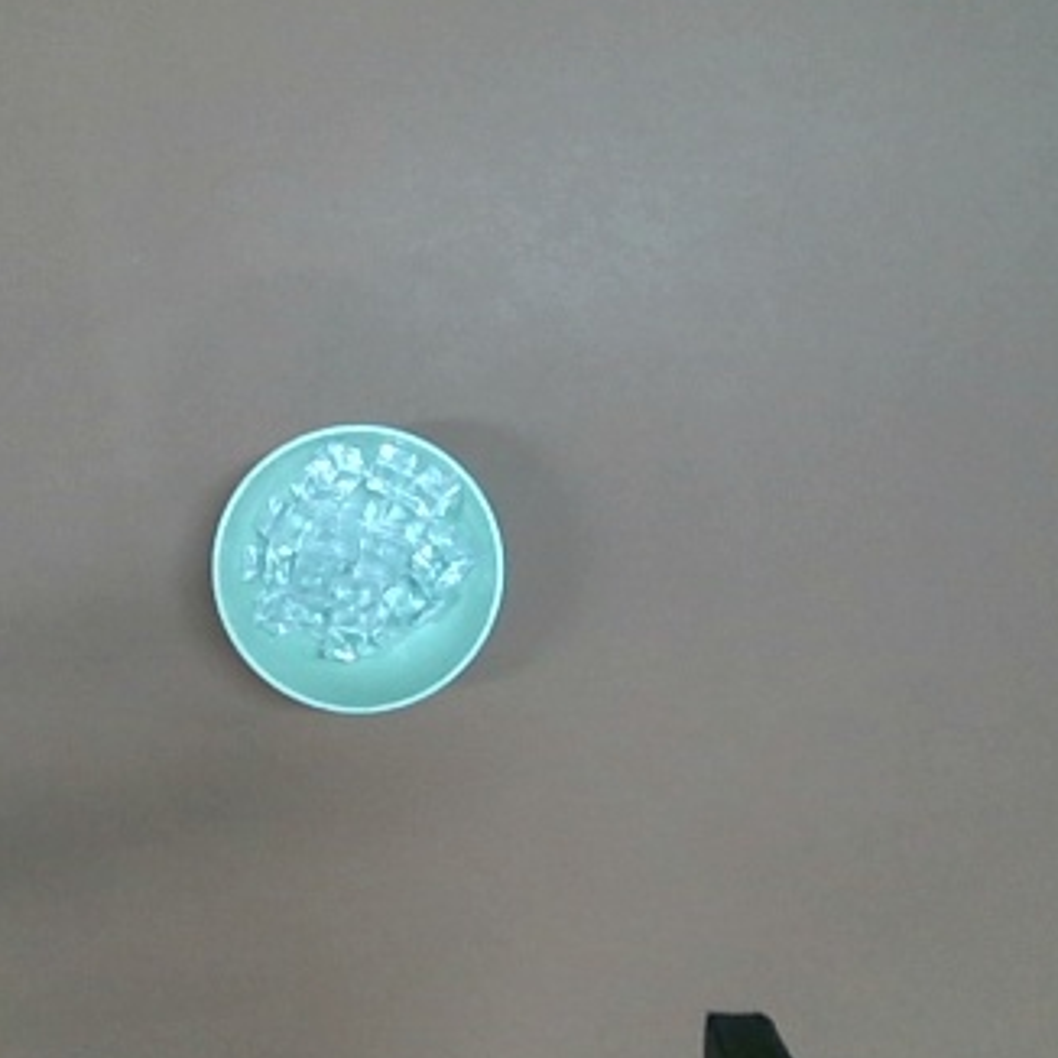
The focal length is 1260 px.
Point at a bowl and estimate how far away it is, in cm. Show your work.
Pixel: (481, 627)
Endpoints: (212, 571), (504, 571)
Apparent size = 504 - 212 = 292 px
True size ≈ 13.8 cm
Depth = focal length * true size / apparent size = 1260 * 13.8 / 292 = 59.5 cm
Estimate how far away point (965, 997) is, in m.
0.682
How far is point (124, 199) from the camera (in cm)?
60.4
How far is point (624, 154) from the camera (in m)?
0.607
